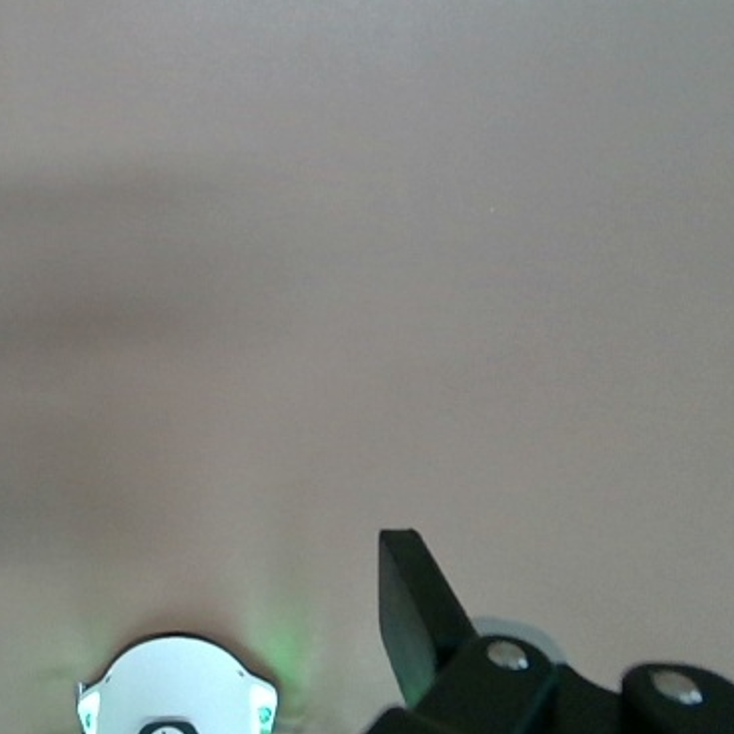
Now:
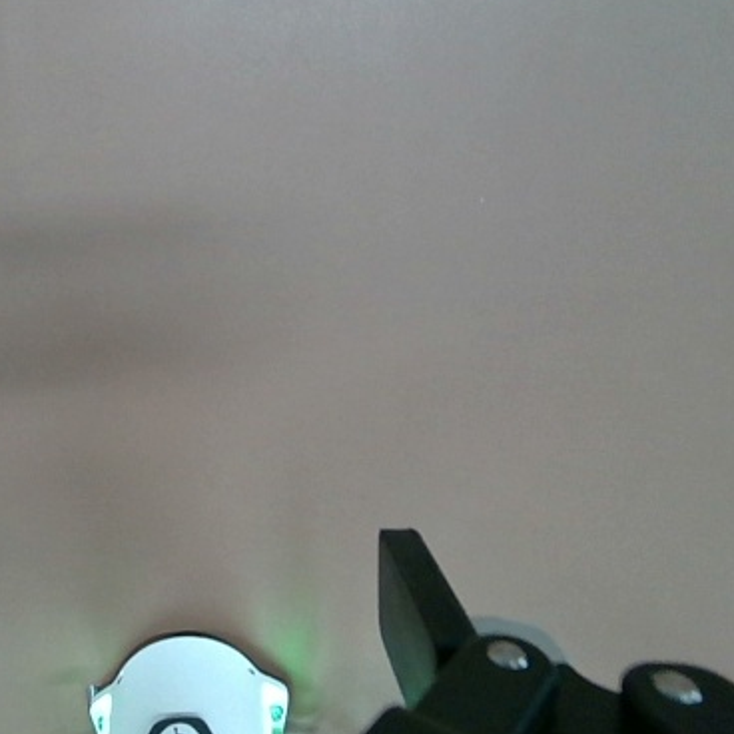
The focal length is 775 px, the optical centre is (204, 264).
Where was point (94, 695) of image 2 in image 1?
[82, 692]
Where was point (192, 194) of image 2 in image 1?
[196, 194]
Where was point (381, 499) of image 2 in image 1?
[381, 498]
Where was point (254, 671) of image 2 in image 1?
[243, 672]
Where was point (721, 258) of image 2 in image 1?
[732, 275]
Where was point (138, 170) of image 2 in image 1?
[141, 168]
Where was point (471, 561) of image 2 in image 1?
[465, 570]
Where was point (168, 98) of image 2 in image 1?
[174, 95]
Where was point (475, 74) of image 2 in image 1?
[491, 80]
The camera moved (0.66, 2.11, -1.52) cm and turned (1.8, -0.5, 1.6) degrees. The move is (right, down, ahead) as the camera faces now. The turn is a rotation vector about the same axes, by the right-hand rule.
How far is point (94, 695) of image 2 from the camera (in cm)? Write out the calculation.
In image 1: (82, 692)
Lens distortion: small
With the camera's turn undone = (82, 692) rotated by (-1.8, 0.5, -1.6) degrees = (99, 727)
Parallax in y = 727 - 695 = 32 px
Pixels from centre = 727 - 264 = 463 px
Depth = (focal length × move down - pixels from centre × move ahead) / parallax = (775 × 2.11 - 463 × (-1.52)) / 32 = (1635.25 - (-703.76)) / 32 = 2339.01 / 32 = 73.1 cm
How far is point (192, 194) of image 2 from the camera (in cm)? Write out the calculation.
In image 1: (196, 194)
Lens distortion: small
With the camera's turn undone = (196, 194) rotated by (-1.8, 0.5, -1.6) degrees = (201, 219)
Parallax in y = 219 - 194 = 25 px
Pixels from centre = 219 - 264 = -45 px
Depth = (focal length × move down - pixels from centre × move ahead) / parallax = (775 × 2.11 - (-45) × (-1.52)) / 25 = (1635.25 - 68.4) / 25 = 1566.85 / 25 = 62.7 cm
